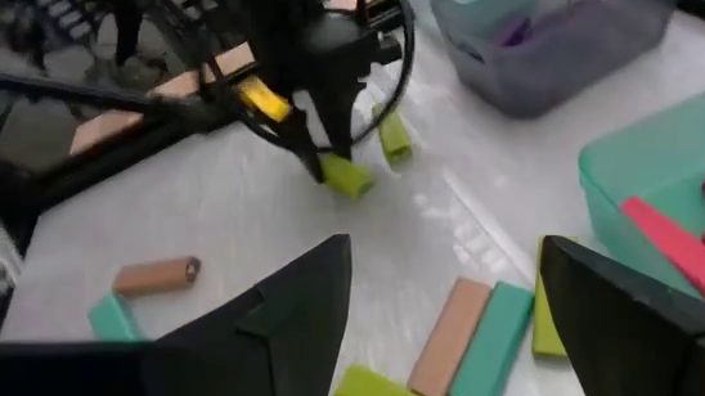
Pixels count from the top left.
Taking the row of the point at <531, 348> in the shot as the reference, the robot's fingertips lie above it.
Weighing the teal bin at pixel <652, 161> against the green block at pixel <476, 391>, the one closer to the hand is the green block.
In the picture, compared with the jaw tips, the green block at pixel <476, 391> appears lower.
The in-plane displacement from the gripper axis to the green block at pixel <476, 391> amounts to 27 mm to the right and 134 mm down.
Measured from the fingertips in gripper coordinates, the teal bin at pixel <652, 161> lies 161 mm to the right, 35 mm down and 184 mm forward.
